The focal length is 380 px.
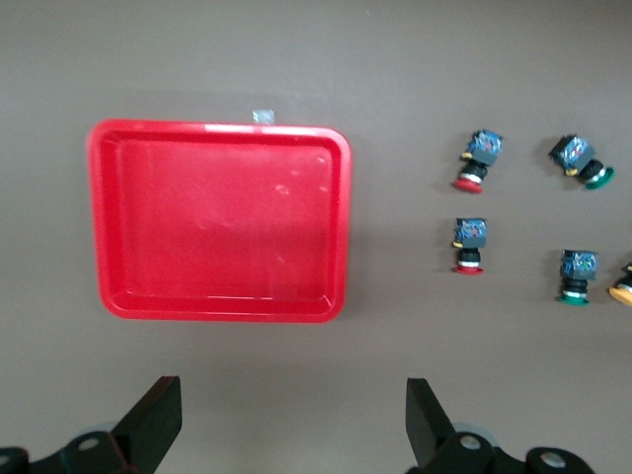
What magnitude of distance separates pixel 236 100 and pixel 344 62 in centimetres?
14.8

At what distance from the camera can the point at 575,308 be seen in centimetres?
57.7

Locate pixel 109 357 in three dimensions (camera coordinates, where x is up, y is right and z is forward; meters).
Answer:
(-0.173, -0.311, 0.562)

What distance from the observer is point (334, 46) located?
0.488 m

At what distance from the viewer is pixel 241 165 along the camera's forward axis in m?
0.512

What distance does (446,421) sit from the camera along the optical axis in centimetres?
11.8

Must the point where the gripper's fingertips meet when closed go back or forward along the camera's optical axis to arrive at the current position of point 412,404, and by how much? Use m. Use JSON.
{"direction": "back", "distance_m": 0.023}

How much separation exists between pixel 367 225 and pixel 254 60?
10.36 inches

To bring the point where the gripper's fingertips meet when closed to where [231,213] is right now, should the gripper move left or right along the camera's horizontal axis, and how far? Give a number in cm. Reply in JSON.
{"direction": "left", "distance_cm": 11.0}

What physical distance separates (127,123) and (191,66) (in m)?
0.109

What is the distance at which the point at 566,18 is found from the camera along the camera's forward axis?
49.3 centimetres

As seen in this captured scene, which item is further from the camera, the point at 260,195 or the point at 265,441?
the point at 265,441

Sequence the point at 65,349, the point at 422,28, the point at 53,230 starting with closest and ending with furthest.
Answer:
the point at 422,28 < the point at 53,230 < the point at 65,349

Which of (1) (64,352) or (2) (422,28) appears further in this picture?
(1) (64,352)

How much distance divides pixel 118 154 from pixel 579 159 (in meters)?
0.608

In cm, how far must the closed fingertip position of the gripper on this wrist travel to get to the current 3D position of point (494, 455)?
8.6

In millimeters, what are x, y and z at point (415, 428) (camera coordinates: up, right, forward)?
(-67, 34, 136)

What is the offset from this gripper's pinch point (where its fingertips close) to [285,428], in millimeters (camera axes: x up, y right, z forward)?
(-231, -42, 433)

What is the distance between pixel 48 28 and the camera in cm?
47.1

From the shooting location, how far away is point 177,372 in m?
0.571

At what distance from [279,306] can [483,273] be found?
30.1 centimetres

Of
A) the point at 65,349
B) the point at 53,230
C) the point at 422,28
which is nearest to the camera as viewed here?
the point at 422,28

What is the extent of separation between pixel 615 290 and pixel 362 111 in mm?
452

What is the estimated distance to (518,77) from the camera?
50.6cm

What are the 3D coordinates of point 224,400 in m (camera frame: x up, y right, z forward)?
(-0.244, -0.145, 0.583)

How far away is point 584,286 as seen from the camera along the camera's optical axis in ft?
1.783

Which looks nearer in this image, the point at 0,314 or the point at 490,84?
the point at 490,84
